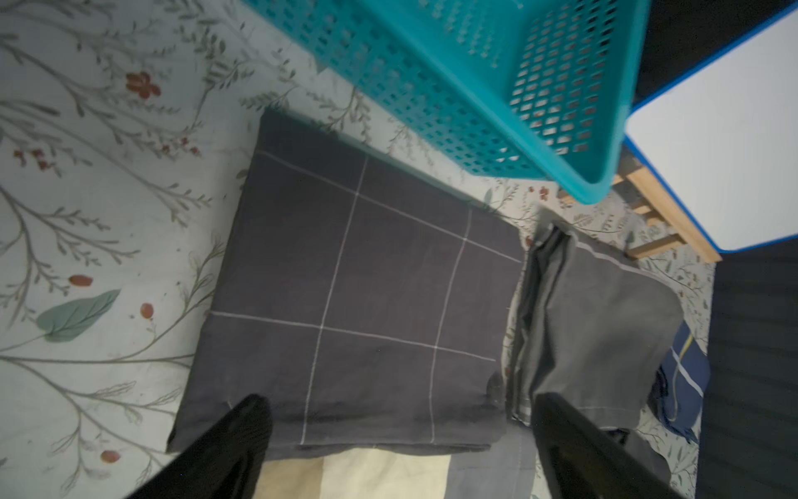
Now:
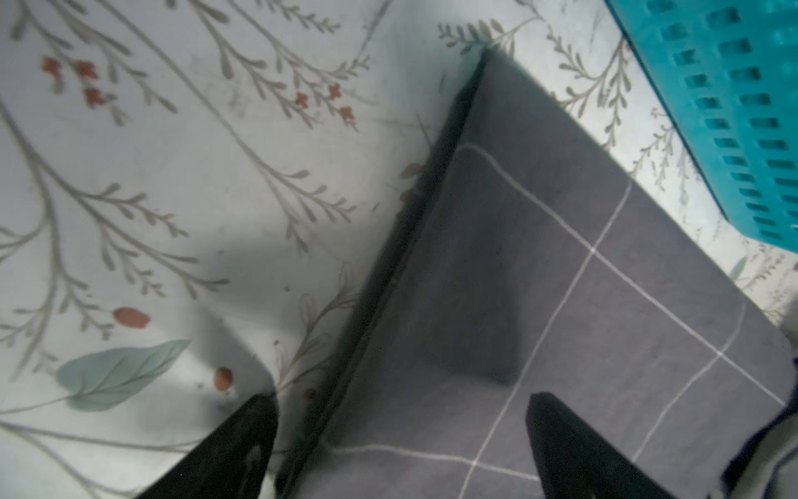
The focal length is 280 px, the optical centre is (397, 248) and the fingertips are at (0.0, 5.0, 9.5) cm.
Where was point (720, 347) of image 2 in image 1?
[463, 235]
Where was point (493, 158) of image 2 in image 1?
[276, 156]
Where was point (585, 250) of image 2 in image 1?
[351, 194]
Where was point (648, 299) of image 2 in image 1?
[404, 215]
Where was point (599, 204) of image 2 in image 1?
[353, 170]
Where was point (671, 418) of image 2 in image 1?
[457, 285]
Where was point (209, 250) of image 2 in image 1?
[124, 235]
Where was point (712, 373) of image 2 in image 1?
[466, 252]
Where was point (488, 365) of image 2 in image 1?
[310, 265]
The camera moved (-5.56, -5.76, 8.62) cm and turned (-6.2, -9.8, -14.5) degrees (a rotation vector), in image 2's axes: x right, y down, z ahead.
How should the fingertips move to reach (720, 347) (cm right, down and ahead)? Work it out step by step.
Match in image 1: (463, 235)
Lens distortion: small
Corrected for the turn = (463, 235) rotated by (6.2, 9.8, 14.5) degrees = (522, 227)
Parallax in x = 522 − 720 = -198 px
Pixels from centre = 522 − 397 = 125 px
Depth = (focal length × move right − pixels from centre × move ahead) / parallax = (280 × (-5.56) − 125 × 8.62) / (-198) = (-1556.8 − 1077.5) / (-198) = -2634.3 / (-198) = 13.3 cm
Right of the camera ≈ 15.4 cm
Down from the camera ≈ 4.4 cm
From the fingertips = (right, down, depth) − fingertips = (15.4, 4.4, 13.3) − (0.0, 5.0, 9.5) = (15.4, -0.6, 3.8) cm
If I closed now, would that point be between the fingertips? no
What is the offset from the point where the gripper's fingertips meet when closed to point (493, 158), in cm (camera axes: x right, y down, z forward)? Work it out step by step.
Match in image 1: (276, 156)
Lens distortion: small
Corrected for the turn = (276, 156) rotated by (6.2, 9.8, 14.5) degrees = (355, 105)
Parallax in x = 355 − 493 = -138 px
Pixels from centre = 355 − 397 = -42 px
Depth = (focal length × move right − pixels from centre × move ahead) / parallax = (280 × (-5.56) − (-42) × 8.62) / (-138) = (-1556.8 − (-362.04)) / (-138) = -1194.76 / (-138) = 8.7 cm
Right of the camera ≈ 3.0 cm
Down from the camera ≈ -2.6 cm
From the fingertips = (right, down, depth) − fingertips = (3.0, -2.6, 8.7) − (0.0, 5.0, 9.5) = (3.0, -7.6, -0.8) cm
If I closed now, would that point be between the fingertips? no
